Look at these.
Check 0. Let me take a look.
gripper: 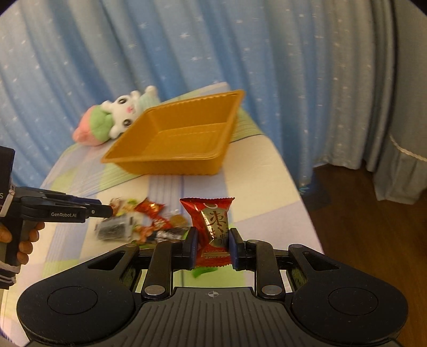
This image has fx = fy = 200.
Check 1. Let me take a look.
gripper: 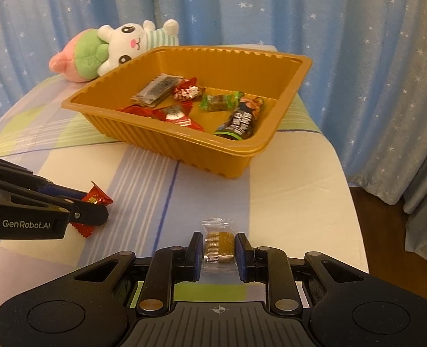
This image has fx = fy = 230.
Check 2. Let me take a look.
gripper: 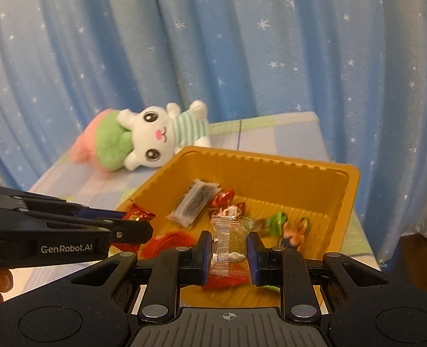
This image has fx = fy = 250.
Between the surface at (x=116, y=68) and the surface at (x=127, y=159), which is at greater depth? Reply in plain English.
The surface at (x=116, y=68) is the more distant one.
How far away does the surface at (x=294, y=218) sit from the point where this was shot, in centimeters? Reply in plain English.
Looks like 31.5 cm.
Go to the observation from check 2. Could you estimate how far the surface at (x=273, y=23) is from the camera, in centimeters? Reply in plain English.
The surface at (x=273, y=23) sits about 50.0 cm away.
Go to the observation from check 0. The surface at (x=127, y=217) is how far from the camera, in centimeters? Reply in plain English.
Approximately 30.7 cm.
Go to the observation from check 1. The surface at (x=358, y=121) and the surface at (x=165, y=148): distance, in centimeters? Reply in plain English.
I get 71.1 cm.
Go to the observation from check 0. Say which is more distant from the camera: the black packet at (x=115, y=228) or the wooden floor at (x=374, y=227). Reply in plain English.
The wooden floor is more distant.
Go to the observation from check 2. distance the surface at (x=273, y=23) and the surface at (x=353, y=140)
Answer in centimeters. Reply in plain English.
Approximately 43.7 cm.
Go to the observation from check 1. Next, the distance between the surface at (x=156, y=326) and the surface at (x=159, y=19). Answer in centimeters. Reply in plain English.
Straight line: 72.4 cm.
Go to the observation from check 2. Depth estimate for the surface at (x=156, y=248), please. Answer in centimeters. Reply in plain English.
Its depth is about 30.4 cm.
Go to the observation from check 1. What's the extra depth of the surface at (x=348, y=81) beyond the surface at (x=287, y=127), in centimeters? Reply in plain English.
The gap is 36.0 cm.
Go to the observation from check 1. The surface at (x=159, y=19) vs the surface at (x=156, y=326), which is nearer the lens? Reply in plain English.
The closer one is the surface at (x=156, y=326).
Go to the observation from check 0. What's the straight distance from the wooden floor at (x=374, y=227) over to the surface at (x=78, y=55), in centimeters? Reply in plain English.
170.9 cm
